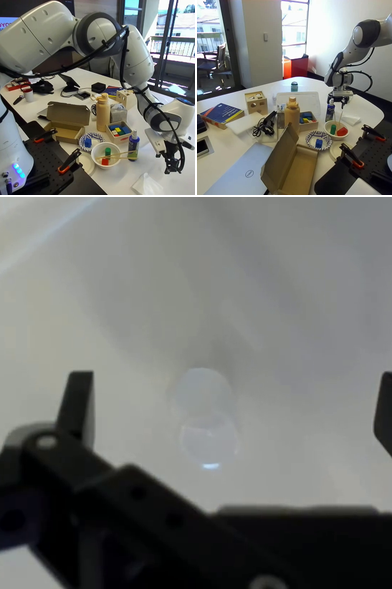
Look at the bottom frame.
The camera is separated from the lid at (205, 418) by 19.9 cm.
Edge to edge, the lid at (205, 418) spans 2.1 cm.
